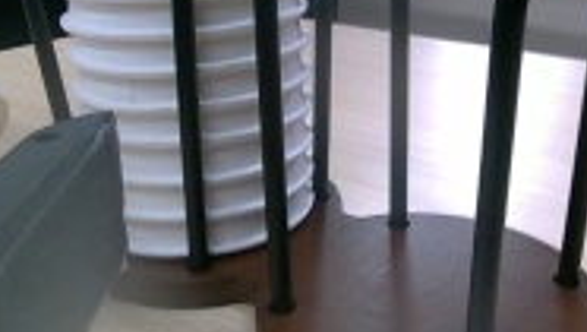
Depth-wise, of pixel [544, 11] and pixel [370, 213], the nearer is pixel [370, 213].
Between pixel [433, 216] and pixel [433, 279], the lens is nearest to pixel [433, 279].
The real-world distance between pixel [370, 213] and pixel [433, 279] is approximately 7.2 centimeters.
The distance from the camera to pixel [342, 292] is 21.8 centimeters.
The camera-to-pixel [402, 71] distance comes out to 23.4 centimeters.
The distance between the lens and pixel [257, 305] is 21.6 centimeters.
